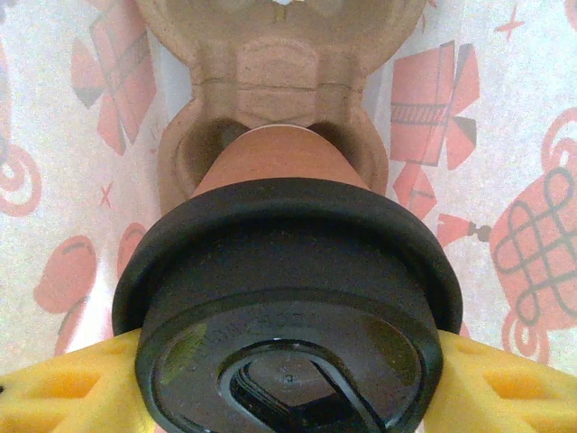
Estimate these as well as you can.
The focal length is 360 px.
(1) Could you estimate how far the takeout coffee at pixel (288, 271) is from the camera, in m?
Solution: Approximately 0.067 m.
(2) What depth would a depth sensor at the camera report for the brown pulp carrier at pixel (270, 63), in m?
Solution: Roughly 0.151 m from the viewpoint.
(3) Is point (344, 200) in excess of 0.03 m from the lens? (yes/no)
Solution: yes
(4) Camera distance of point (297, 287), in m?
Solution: Looks like 0.064 m.
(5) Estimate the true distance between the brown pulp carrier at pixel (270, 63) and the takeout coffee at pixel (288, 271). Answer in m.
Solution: Roughly 0.113 m in a straight line.
